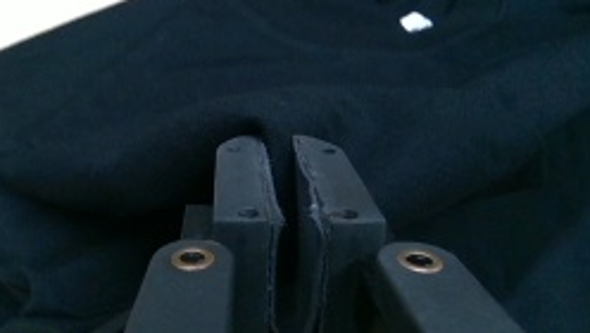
Estimate the camera's range to the label near (417,24).
~281 millimetres
Can you estimate how far the shirt near (146,70) is from the surface at (58,84)?
~37 millimetres
Camera distance of the surface at (372,72)?
~247 millimetres
